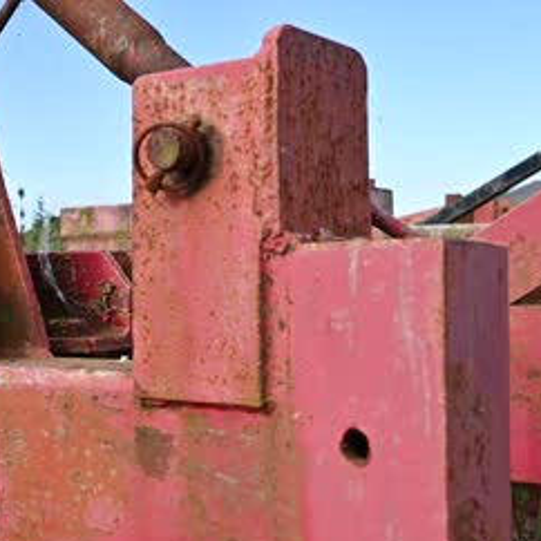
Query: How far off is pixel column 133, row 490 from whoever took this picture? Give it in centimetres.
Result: 110.5 centimetres
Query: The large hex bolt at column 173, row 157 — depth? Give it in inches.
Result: 41.4 inches
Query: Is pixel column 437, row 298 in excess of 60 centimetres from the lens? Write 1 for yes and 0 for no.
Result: 1
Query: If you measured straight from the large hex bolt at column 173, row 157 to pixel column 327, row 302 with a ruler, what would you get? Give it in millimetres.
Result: 151 millimetres
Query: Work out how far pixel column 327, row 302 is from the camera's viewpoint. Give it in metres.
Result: 0.996 metres
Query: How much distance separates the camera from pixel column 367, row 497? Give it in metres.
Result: 0.981 metres
